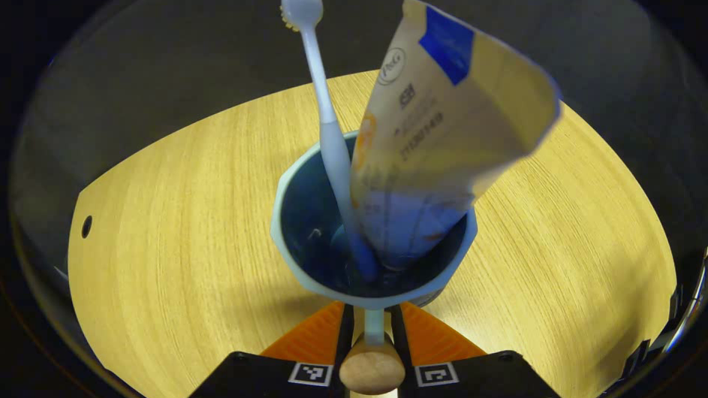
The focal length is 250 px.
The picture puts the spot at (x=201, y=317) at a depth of 182 mm.
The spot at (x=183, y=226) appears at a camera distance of 247 mm.
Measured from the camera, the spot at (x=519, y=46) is 321 mm away.
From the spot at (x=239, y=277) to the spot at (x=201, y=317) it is 71 mm.
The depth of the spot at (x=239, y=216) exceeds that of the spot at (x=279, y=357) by 173 mm.
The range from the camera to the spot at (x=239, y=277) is 207 mm.
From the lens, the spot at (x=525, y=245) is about 195 mm away.
